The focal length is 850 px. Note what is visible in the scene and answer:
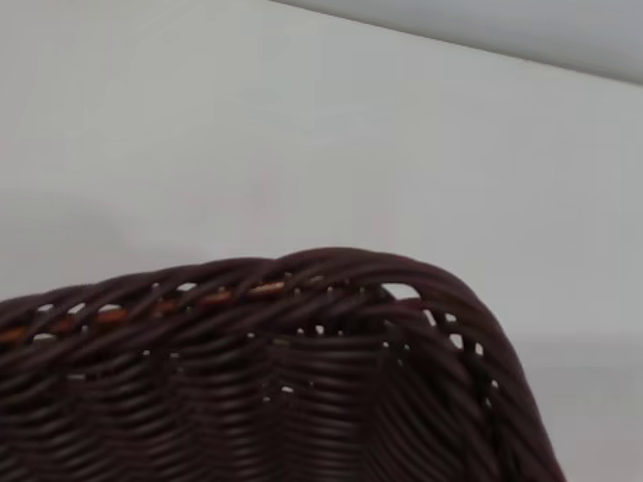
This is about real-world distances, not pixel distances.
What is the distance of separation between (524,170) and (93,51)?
0.213 m

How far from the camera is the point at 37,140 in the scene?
0.376m

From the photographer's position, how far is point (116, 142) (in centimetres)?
38.1

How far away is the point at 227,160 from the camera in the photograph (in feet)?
1.261

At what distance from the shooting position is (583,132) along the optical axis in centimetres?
42.0

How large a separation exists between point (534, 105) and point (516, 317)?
11.8cm

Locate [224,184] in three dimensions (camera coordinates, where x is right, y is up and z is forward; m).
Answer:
(-0.043, 0.025, 0.377)

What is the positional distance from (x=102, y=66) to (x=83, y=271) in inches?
4.47

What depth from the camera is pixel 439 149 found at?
0.402 meters

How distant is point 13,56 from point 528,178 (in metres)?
0.249

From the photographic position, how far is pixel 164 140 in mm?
386

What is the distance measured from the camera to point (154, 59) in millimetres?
409

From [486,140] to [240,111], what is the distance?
119 mm

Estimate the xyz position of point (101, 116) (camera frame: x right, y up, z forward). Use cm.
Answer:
(-10.0, 5.7, 38.8)

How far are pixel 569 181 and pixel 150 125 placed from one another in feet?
0.651

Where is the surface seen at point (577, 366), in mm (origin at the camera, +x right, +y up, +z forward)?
(109, -53, 363)

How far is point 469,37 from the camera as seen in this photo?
0.461 m

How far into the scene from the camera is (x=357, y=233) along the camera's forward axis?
37.0 cm
